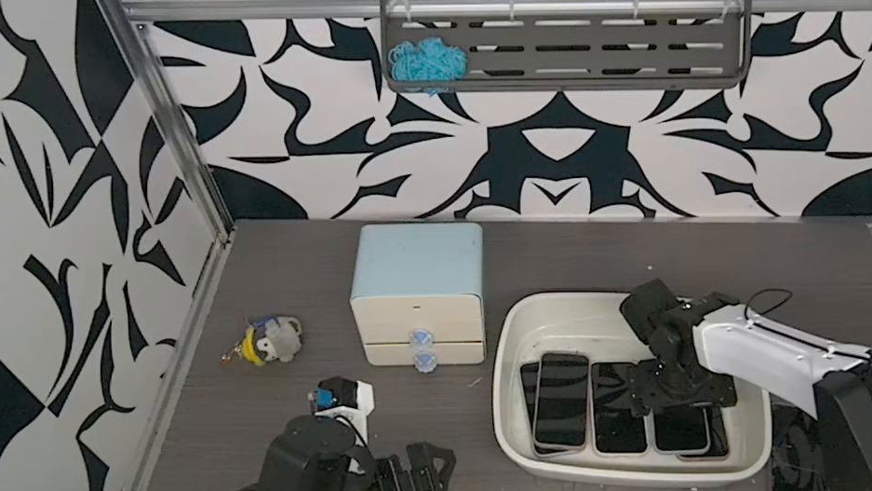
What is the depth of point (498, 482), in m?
0.919
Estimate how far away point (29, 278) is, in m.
0.802
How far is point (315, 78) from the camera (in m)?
1.039
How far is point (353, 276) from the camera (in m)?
0.941
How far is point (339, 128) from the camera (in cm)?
112.3
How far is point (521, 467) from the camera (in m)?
0.872
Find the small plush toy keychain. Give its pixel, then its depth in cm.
(275, 340), 101.7 cm
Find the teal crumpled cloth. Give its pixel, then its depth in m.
(430, 62), 0.922 m
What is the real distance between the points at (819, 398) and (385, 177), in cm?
83.6
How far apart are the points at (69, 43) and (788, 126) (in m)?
1.022
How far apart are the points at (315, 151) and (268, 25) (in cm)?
22.6
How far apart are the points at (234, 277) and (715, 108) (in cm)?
83.2
